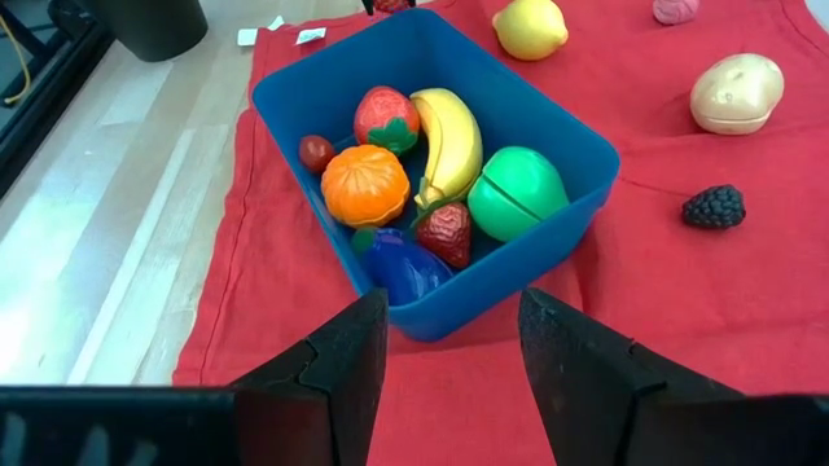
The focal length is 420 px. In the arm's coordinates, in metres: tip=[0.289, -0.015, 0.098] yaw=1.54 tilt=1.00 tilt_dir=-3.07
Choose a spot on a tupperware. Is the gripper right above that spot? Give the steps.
Tupperware: at (409, 53)
Spot straight below the gripper: (478, 413)
Offset right in the image ≈ -0.025 m
Offset up in the image ≈ 0.224 m
Image right, in the arm's axes = (cos(yaw), sin(yaw)) = (cos(1.54), sin(1.54)) = (0.031, 1.000)
Image up, in the arm's axes = (-sin(yaw), cos(yaw)) = (-1.000, 0.031)
Move = offset right × image right + offset up × image up = -0.025 × (0.031, 1.000) + 0.224 × (-1.000, 0.031) = (-0.225, -0.018) m
New position = tip + move = (0.289, -0.015) + (-0.225, -0.018) = (0.064, -0.033) m
Distance to move = √((-0.225)² + (-0.018)²) = 0.226 m
Lined up (within 0.02 m)? 0.226 ≥ 0.02, so no
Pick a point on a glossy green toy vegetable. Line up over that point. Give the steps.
Glossy green toy vegetable: at (516, 194)
Spot straight below the gripper: (478, 413)
Offset right in the image ≈ 0.028 m
Offset up in the image ≈ 0.088 m
Image right, in the arm's axes = (cos(yaw), sin(yaw)) = (cos(1.54), sin(1.54)) = (0.031, 1.000)
Image up, in the arm's axes = (-sin(yaw), cos(yaw)) = (-1.000, 0.031)
Move = offset right × image right + offset up × image up = 0.028 × (0.031, 1.000) + 0.088 × (-1.000, 0.031) = (-0.087, 0.031) m
New position = tip + move = (0.289, -0.015) + (-0.087, 0.031) = (0.202, 0.016) m
Distance to move = √((-0.087)² + 0.031²) = 0.092 m
Lined up before moving (within 0.02 m)? 0.092 ≥ 0.02, so no
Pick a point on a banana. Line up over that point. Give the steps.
Banana: at (447, 121)
Spot straight below the gripper: (478, 413)
Offset right in the image ≈ -0.003 m
Offset up in the image ≈ 0.160 m
Image right, in the arm's axes = (cos(yaw), sin(yaw)) = (cos(1.54), sin(1.54)) = (0.031, 1.000)
Image up, in the arm's axes = (-sin(yaw), cos(yaw)) = (-1.000, 0.031)
Move = offset right × image right + offset up × image up = -0.003 × (0.031, 1.000) + 0.160 × (-1.000, 0.031) = (-0.160, 0.002) m
New position = tip + move = (0.289, -0.015) + (-0.160, 0.002) = (0.129, -0.013) m
Distance to move = √((-0.160)² + 0.002²) = 0.160 m
Lined up before moving (within 0.02 m)? 0.160 ≥ 0.02, so no
